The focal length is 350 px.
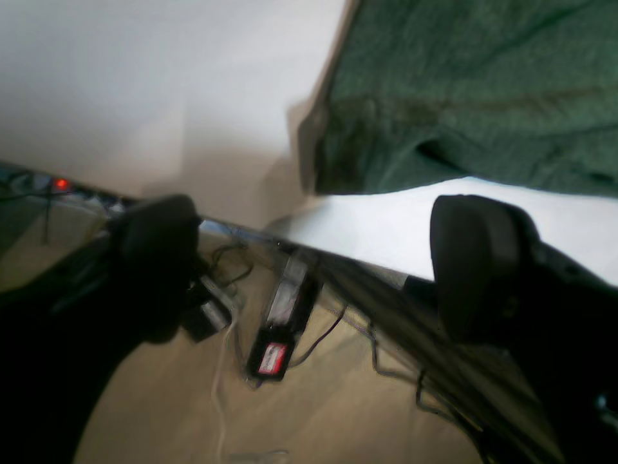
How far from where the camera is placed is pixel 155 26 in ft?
0.332

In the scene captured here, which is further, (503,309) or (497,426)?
(497,426)

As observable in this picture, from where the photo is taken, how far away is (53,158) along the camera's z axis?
0.325 feet

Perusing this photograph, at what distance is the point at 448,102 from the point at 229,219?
9.8cm

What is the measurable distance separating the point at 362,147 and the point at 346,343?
3.432 feet

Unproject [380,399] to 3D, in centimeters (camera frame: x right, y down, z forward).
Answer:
(24.6, 57.6, 119.2)

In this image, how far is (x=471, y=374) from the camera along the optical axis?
0.337 m

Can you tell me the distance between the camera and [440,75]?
13.8 centimetres

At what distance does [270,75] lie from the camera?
115mm

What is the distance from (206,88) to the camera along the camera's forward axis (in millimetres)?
109

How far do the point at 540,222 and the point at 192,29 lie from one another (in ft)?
0.620

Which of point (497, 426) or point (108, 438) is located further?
point (108, 438)

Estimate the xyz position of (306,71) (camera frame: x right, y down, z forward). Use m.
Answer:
(-0.001, -0.054, 0.119)

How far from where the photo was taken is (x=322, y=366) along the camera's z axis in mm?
1077

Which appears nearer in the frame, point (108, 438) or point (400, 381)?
point (108, 438)

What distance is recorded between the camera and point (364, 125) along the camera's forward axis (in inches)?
4.89

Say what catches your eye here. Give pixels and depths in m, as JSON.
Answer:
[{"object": "tan floor", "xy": [174, 400], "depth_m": 0.929}]

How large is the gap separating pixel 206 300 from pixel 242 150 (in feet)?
2.636
